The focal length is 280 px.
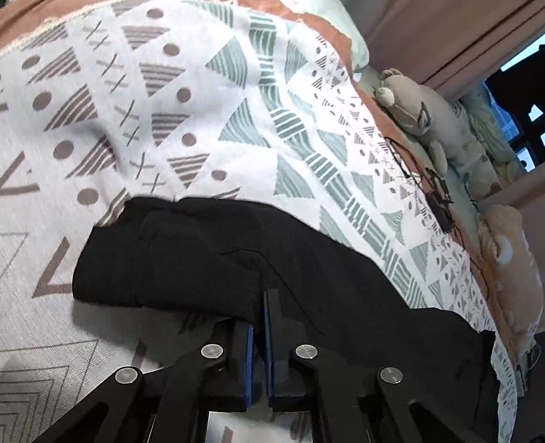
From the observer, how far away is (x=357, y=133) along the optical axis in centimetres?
49.0

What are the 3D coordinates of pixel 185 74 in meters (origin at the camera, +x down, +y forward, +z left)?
(-0.134, 0.215, 0.077)

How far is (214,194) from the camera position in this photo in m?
0.222

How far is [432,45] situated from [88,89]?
142.8 cm

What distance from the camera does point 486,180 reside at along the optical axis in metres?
1.182

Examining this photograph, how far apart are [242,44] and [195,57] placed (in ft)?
0.274

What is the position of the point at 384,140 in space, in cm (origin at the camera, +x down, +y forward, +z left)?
(-17.8, 55.4, -24.9)

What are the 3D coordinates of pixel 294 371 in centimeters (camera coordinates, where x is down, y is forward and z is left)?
(4.4, 7.2, -0.7)

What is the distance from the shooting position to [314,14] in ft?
2.065

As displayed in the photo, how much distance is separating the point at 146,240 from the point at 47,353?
87mm

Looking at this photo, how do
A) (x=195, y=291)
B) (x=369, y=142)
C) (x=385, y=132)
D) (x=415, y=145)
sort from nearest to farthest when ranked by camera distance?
1. (x=195, y=291)
2. (x=369, y=142)
3. (x=385, y=132)
4. (x=415, y=145)

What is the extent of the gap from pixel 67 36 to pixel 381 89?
86.1 centimetres

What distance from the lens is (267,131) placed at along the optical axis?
316 millimetres

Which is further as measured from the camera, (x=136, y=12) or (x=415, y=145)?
(x=415, y=145)

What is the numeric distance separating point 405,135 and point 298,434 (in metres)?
0.907

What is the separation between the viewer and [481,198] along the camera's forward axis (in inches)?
48.06

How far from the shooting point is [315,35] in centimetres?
40.2

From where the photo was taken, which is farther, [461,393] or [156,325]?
[461,393]

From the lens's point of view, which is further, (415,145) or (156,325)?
(415,145)

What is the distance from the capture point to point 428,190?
63.3 cm

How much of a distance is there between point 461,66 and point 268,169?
130.6 centimetres

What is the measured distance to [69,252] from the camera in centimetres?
13.0

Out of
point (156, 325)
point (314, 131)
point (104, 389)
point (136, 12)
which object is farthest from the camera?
point (314, 131)
